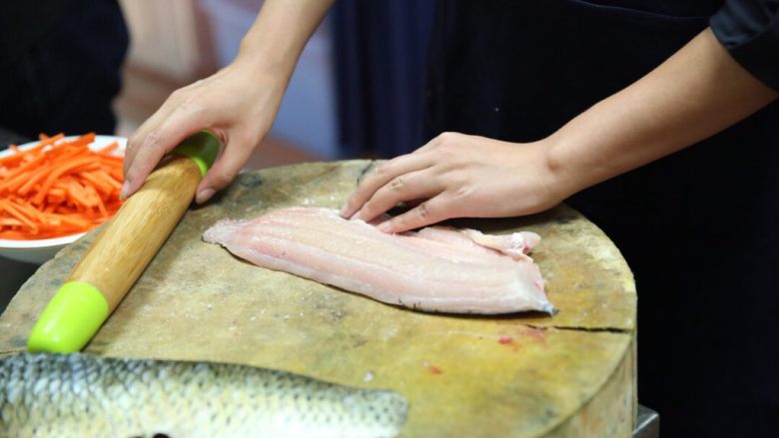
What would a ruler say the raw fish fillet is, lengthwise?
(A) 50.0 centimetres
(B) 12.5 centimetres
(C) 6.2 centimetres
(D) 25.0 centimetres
(D) 25.0 centimetres

